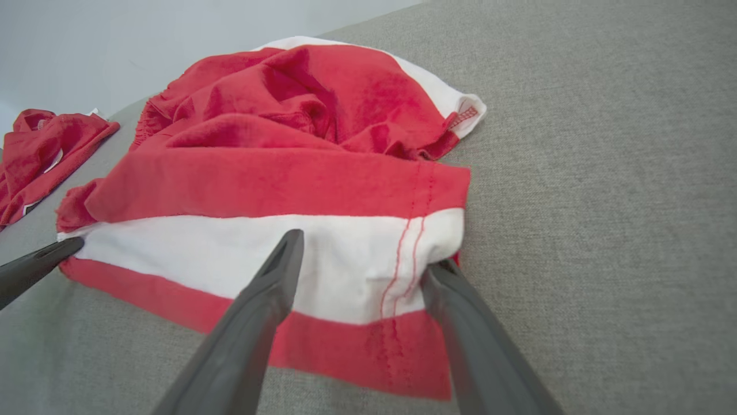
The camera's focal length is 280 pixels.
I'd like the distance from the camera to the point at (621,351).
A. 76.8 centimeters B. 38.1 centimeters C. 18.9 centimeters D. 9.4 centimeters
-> D. 9.4 centimeters
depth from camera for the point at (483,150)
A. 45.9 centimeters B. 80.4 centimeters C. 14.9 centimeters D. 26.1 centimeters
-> C. 14.9 centimeters
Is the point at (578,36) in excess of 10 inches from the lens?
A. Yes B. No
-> B. No
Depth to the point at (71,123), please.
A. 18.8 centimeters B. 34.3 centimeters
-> B. 34.3 centimeters
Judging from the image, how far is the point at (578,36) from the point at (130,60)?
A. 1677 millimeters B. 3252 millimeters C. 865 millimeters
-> C. 865 millimeters
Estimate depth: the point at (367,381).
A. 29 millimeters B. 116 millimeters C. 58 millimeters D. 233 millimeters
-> B. 116 millimeters
